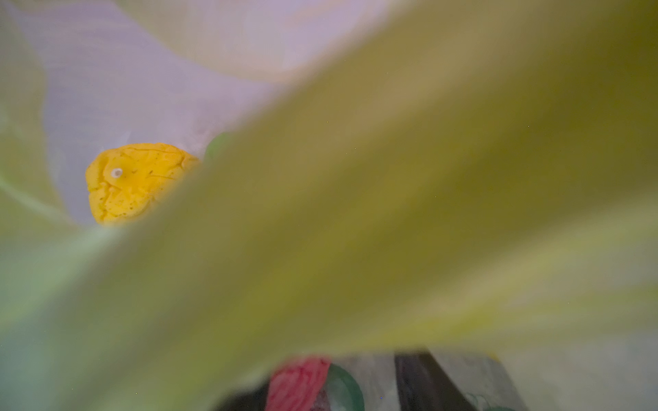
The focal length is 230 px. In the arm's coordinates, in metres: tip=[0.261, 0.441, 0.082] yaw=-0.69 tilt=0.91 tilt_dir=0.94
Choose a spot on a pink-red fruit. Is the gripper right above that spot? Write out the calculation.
Pink-red fruit: at (299, 384)
Going straight down, the gripper lands at: (335, 325)
Gap right in the picture ≈ -0.016 m
Gap up in the picture ≈ -0.022 m
Picture right, in the arm's axes = (cos(yaw), sin(yaw)) = (cos(-0.69), sin(-0.69)) = (0.771, -0.637)
Picture up, in the arm's axes = (-sin(yaw), cos(yaw)) = (0.637, 0.771)
Move = gap right × picture right + gap up × picture up = -0.016 × (0.771, -0.637) + (-0.022) × (0.637, 0.771) = (-0.026, -0.007) m
New position = tip + move = (0.261, 0.441) + (-0.026, -0.007) = (0.235, 0.434) m
Distance to move = √((-0.026)² + (-0.007)²) = 0.027 m
Lined up (within 0.02 m)? 0.027 ≥ 0.02, so no
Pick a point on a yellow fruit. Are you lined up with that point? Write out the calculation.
Yellow fruit: at (135, 181)
Going straight down, the gripper lands at: (335, 325)
Gap right in the picture ≈ -0.143 m
Gap up in the picture ≈ 0.088 m
Picture right, in the arm's axes = (cos(yaw), sin(yaw)) = (cos(-0.69), sin(-0.69)) = (0.771, -0.637)
Picture up, in the arm's axes = (-sin(yaw), cos(yaw)) = (0.637, 0.771)
Move = gap right × picture right + gap up × picture up = -0.143 × (0.771, -0.637) + 0.088 × (0.637, 0.771) = (-0.054, 0.159) m
New position = tip + move = (0.261, 0.441) + (-0.054, 0.159) = (0.207, 0.600) m
Distance to move = √((-0.054)² + 0.159²) = 0.168 m
Lined up (within 0.02 m)? 0.168 ≥ 0.02, so no
